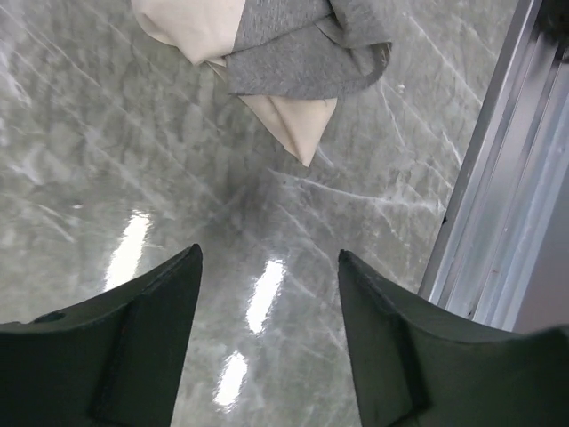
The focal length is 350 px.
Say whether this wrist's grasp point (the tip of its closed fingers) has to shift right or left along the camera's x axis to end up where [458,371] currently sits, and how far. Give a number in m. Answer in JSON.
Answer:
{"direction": "right", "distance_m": 0.031}

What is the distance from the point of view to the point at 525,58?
0.29 meters

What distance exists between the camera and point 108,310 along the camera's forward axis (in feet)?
0.27

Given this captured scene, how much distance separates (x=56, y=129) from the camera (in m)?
0.22

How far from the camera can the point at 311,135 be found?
24.2 centimetres

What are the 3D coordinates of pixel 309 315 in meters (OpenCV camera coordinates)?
(0.020, 0.074, 0.258)

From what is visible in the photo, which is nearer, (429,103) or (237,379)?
(237,379)

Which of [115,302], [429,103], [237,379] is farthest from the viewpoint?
[429,103]

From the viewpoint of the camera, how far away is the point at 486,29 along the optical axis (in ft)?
0.93

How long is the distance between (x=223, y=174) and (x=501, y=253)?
0.24m

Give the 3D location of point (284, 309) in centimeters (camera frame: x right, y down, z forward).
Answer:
(0.1, 6.8, 25.4)

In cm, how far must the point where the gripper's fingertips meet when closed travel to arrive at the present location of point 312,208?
11.2

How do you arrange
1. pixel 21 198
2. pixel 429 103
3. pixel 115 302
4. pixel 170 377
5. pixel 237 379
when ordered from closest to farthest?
pixel 115 302 → pixel 170 377 → pixel 21 198 → pixel 237 379 → pixel 429 103

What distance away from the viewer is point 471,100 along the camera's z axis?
0.925ft

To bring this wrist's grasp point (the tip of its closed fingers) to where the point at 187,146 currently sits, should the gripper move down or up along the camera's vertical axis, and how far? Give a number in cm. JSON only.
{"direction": "up", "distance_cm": 6.4}

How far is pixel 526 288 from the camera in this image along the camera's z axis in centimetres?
29.8

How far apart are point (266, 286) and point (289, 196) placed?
6.7 cm

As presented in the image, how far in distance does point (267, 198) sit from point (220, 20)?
0.376 feet

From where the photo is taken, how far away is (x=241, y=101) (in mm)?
241

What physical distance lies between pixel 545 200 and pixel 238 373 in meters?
0.29

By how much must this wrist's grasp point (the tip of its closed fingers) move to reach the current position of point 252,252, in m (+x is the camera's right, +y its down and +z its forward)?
(-0.016, 0.008, 0.097)

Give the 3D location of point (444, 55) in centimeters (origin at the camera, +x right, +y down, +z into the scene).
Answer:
(12.9, -12.8, 27.5)

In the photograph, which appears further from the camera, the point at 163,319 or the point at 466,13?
the point at 466,13

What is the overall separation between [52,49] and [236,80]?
0.381ft

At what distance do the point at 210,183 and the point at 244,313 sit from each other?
0.09 meters

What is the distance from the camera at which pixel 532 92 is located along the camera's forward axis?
0.29 metres

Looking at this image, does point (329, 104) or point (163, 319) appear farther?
point (329, 104)
